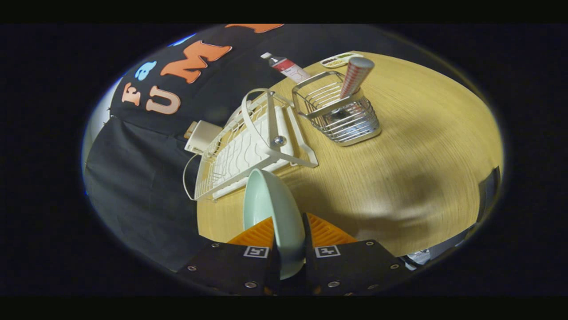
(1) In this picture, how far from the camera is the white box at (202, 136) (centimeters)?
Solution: 59.1
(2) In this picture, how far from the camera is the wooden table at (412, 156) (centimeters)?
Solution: 13.9
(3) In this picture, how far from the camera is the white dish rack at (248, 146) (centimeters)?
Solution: 41.4
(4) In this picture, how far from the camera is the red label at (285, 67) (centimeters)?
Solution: 32.9
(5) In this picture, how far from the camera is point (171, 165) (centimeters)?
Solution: 87.2
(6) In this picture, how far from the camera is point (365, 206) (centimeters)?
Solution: 17.0
